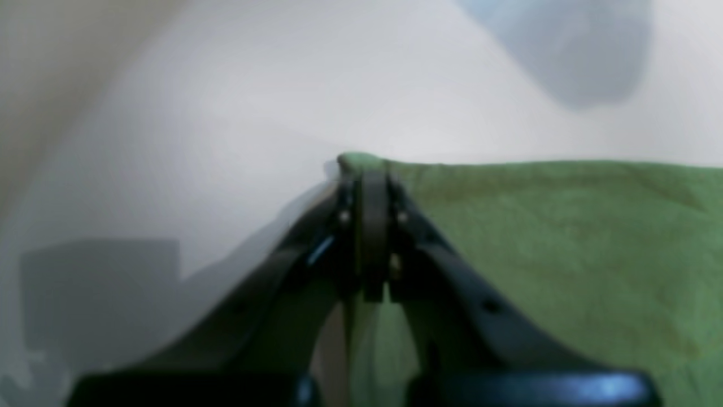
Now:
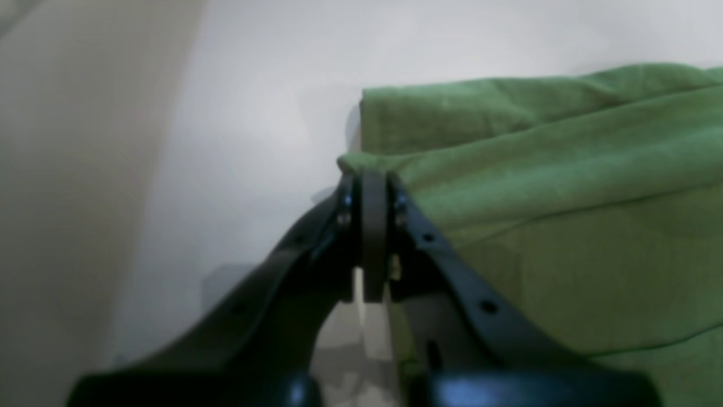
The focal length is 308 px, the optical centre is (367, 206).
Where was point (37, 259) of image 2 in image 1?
out of view
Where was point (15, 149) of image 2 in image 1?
out of view
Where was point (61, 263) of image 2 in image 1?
out of view
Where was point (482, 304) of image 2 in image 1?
on the gripper
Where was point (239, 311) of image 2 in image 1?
on the gripper
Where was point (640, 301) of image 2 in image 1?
out of view
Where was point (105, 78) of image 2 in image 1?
out of view
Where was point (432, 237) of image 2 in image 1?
on the gripper
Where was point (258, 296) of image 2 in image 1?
on the gripper
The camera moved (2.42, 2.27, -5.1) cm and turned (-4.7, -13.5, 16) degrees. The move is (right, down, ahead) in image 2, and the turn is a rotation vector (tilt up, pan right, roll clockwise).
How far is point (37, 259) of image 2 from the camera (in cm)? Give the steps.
In image 1: out of view, so can't triangulate
Depth ≈ 16.6 cm
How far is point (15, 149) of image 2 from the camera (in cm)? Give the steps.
In image 1: out of view, so can't triangulate
Depth ≈ 16.5 cm
